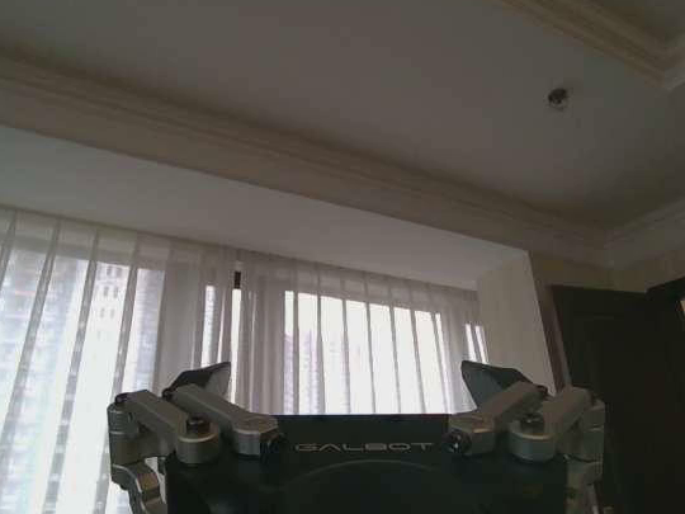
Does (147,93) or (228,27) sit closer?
(228,27)

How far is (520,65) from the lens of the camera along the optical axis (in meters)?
1.782

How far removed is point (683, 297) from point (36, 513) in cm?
323.3

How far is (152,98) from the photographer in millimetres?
1897

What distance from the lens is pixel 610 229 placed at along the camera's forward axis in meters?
3.077

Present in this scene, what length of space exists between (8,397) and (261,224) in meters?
1.342

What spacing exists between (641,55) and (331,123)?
116.1cm

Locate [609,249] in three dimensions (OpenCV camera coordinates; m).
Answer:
(1.611, -0.047, 3.075)

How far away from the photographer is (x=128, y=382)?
91.51 inches

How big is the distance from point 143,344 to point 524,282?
1.993m

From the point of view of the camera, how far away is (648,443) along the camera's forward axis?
2324 millimetres

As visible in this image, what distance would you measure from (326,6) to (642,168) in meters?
1.787

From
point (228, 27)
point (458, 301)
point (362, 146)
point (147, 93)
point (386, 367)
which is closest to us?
point (228, 27)

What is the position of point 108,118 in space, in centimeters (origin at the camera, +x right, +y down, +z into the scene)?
(-86.8, -51.4, 181.2)

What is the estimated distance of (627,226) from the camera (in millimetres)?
2997

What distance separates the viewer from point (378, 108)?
1990 mm

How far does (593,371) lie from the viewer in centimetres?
239.0

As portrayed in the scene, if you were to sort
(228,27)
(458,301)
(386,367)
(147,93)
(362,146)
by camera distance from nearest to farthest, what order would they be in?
1. (228,27)
2. (147,93)
3. (362,146)
4. (386,367)
5. (458,301)

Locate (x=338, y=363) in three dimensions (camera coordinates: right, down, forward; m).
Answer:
(-0.028, 0.627, 2.957)

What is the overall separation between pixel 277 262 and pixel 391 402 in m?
1.089

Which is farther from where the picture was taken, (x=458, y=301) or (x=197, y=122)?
(x=458, y=301)

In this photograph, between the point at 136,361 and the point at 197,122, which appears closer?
the point at 197,122

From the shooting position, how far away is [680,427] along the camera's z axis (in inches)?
95.56
